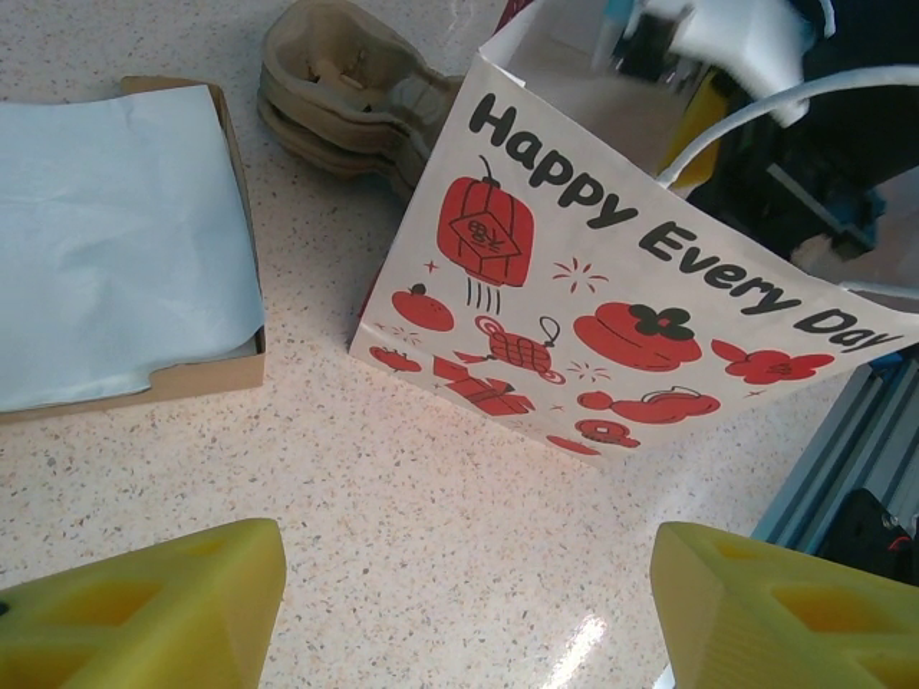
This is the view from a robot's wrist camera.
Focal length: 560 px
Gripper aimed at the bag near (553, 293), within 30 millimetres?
nope
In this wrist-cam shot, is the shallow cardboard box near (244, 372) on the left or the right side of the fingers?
left
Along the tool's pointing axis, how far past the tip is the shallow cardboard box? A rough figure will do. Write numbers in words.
two hundred twenty-five millimetres
